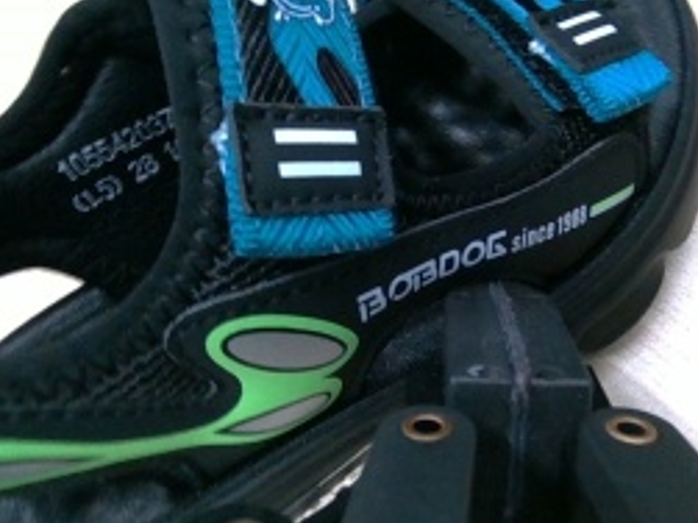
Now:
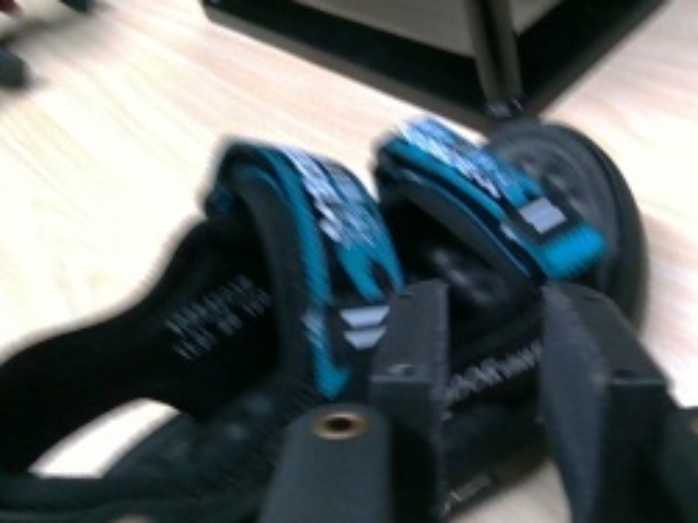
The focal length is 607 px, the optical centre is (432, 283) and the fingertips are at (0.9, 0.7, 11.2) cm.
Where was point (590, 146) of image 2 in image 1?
out of view
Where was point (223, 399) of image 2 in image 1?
[144, 270]
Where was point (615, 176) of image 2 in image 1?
[682, 7]
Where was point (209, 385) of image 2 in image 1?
[128, 253]
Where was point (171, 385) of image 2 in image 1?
[73, 251]
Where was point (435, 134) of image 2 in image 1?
out of view
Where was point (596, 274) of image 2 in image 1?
[653, 125]
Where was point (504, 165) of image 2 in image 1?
out of view
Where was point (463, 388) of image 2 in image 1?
[450, 259]
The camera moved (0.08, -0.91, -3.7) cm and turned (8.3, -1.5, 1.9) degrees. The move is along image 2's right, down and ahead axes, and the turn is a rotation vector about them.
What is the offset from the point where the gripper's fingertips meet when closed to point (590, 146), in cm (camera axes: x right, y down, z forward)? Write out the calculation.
Match in image 1: out of view, so can't triangulate
Depth ≈ 18.0 cm
Right of the camera = (x - centre x) × depth / focal length = (590 - 432) × 18.0 / 607 = 4.7 cm
Down from the camera = (y - centre y) × depth / focal length = (146 - 283) × 18.0 / 607 = -4.1 cm
From the fingertips = (right, down, depth) - fingertips = (4.7, -4.1, 18.0) - (0.9, 0.7, 11.2) = (3.8, -4.8, 6.8) cm
Is that point where the fingertips would close? no
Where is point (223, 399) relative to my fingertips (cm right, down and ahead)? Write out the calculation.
Match in image 1: (144, 270)
Lens distortion: small
Without the rotation = (144, 270) rotated by (-8.3, 1.5, -1.9) degrees = (162, 367)
Parallax in x = 162 - 223 = -61 px
Pixels from centre = 162 - 432 = -270 px
Depth = (focal length × move right - pixels from centre × move ahead) / parallax = (607 × 0.08 - (-270) × (-3.7)) / (-61) = (48.56 - 999) / (-61) = -950.44 / (-61) = 15.6 cm
Right of the camera = (x - centre x) × depth / focal length = (223 - 432) × 15.6 / 607 = -5.4 cm
Down from the camera = (y - centre y) × depth / focal length = (399 - 283) × 15.6 / 607 = 3.0 cm
From the fingertips = (right, down, depth) - fingertips = (-5.4, 3.0, 15.6) - (0.9, 0.7, 11.2) = (-6.3, 2.3, 4.4) cm
Is that point where the fingertips would close? no
